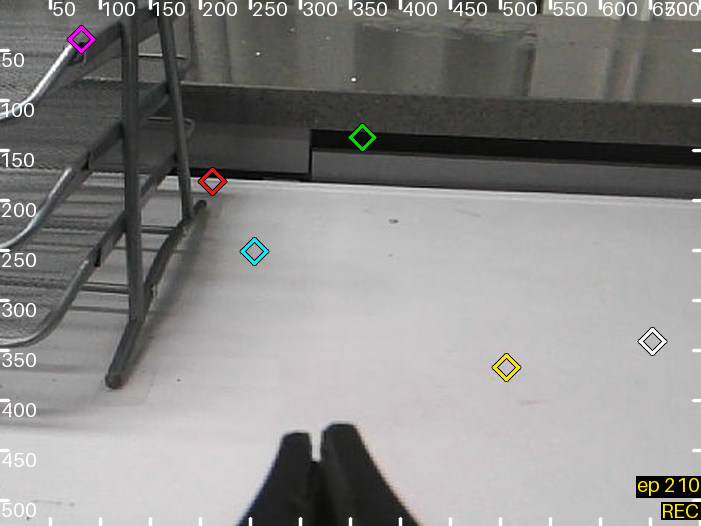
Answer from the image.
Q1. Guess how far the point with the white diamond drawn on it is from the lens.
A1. about 49.1 cm

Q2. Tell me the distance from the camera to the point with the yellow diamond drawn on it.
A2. about 45.8 cm

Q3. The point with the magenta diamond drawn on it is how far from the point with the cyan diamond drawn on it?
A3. about 26.0 cm

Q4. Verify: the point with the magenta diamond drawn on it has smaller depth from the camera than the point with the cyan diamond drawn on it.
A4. yes

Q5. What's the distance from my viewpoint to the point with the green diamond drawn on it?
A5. about 71.1 cm

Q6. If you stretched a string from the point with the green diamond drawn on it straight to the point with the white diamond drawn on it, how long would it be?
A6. about 33.5 cm

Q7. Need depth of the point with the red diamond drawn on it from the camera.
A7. about 74.0 cm

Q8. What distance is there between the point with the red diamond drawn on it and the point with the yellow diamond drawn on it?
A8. about 39.6 cm

